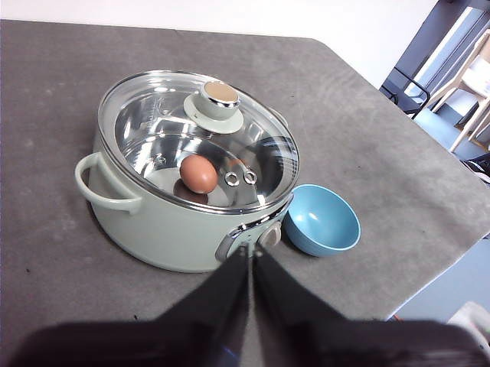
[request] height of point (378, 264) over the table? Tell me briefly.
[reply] It's 0.000 m up.
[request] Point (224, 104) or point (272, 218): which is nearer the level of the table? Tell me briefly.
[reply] It's point (272, 218).
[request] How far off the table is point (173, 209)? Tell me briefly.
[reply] It's 0.126 m up.
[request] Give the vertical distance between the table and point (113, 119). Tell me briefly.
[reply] It's 0.129 m up.
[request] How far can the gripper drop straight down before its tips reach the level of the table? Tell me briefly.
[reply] The drop is 0.282 m.
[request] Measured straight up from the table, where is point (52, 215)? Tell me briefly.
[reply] It's 0.000 m up.
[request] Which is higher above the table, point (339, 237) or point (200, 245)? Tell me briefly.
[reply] Point (200, 245) is higher.
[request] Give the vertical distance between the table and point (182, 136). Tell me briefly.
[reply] Its height is 0.074 m.
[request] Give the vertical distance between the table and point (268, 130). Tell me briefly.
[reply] Its height is 0.120 m.
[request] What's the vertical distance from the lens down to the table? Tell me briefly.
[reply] It's 0.388 m up.
